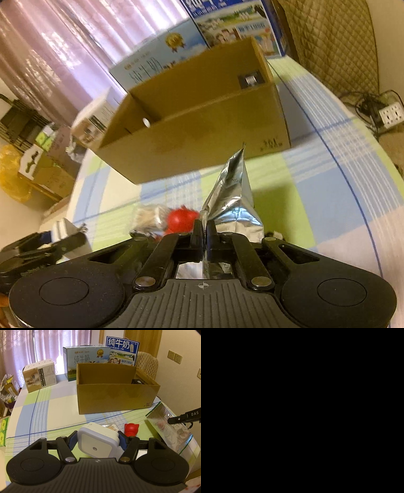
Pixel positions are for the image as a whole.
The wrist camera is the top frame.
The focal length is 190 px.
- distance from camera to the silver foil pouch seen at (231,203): 5.3 in
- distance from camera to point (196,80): 16.8 in
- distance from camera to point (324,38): 17.9 in
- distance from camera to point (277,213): 9.6 in
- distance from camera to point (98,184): 20.2 in
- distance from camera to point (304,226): 8.5 in
